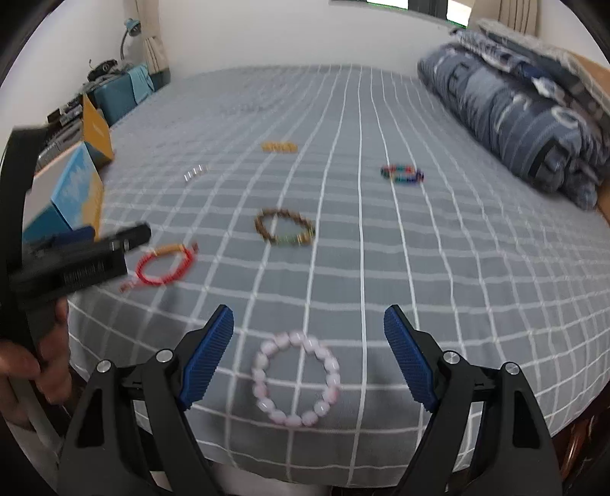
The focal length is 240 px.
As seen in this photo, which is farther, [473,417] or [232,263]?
[232,263]

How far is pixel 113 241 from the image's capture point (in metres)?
0.101

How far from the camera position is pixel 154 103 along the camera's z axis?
0.778 m

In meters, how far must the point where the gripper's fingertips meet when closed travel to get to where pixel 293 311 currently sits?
0.073

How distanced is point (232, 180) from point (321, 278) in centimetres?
20.9

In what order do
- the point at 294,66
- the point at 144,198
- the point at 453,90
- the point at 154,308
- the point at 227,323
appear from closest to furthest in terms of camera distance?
the point at 227,323 < the point at 154,308 < the point at 144,198 < the point at 453,90 < the point at 294,66

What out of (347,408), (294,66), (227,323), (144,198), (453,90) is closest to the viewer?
(227,323)

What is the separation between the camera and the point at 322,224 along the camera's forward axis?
0.877 feet

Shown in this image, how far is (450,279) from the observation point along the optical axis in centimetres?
21.8

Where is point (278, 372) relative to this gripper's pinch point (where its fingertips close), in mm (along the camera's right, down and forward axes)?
(-27, 58, 32)

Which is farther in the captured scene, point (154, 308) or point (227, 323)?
point (154, 308)

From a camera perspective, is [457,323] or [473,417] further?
[457,323]

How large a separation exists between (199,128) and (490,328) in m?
0.715

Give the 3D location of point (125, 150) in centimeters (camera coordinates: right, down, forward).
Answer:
(-53.2, -28.0, 47.0)

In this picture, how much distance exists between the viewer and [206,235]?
0.834 feet

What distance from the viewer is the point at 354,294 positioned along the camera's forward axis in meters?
0.210

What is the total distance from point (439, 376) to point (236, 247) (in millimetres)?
223

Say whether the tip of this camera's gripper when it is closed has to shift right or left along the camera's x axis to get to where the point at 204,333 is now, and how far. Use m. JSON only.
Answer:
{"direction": "left", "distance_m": 0.045}

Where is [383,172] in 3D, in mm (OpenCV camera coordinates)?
(112, -119, 344)

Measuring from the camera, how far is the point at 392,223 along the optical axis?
270 millimetres

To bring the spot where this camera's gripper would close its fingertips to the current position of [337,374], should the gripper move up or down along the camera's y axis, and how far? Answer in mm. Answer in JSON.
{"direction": "down", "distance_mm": 56}

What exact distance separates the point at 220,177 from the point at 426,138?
1.573 ft

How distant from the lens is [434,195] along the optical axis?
0.309m

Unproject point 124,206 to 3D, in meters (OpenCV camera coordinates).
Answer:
(-0.309, -0.070, 0.293)

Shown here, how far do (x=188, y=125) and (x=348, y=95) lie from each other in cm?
55.3

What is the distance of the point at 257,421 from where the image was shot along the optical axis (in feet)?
0.446

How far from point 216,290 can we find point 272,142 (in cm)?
32.0
